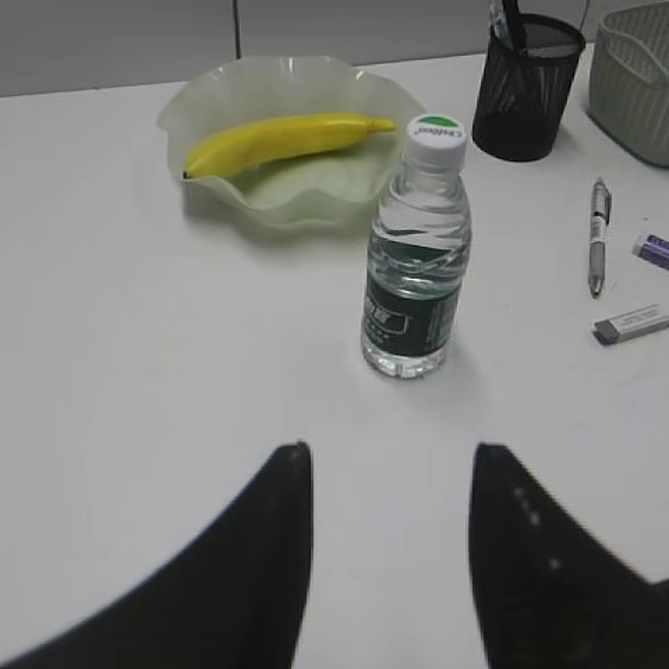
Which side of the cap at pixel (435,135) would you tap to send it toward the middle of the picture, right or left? right
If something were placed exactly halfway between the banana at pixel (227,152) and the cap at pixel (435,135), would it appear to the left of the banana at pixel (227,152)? no
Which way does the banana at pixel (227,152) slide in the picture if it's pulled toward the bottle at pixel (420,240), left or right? right
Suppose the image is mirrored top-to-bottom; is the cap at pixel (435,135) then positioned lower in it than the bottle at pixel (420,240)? yes
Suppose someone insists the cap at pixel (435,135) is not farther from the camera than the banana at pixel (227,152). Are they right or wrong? right
